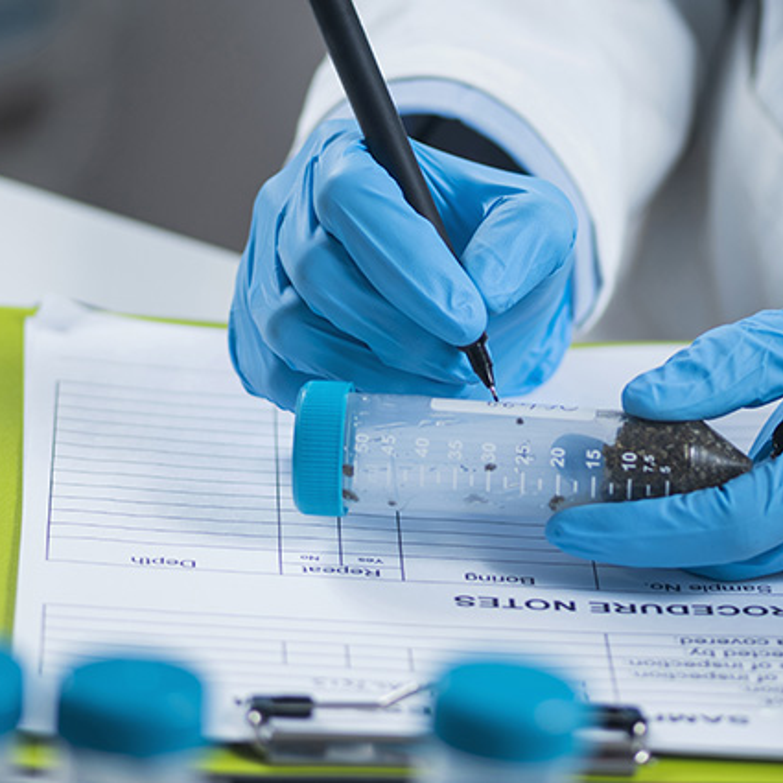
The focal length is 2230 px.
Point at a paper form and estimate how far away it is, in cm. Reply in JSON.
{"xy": [384, 586], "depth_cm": 56.4}
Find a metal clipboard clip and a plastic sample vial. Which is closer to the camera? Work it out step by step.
Metal clipboard clip: at (382, 748), depth: about 49.0 cm
Plastic sample vial: at (489, 455), depth: about 57.7 cm
Depths: 49.0 < 57.7
Closer: metal clipboard clip
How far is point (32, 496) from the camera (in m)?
0.585
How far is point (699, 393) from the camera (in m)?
0.573
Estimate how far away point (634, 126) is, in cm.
83.1
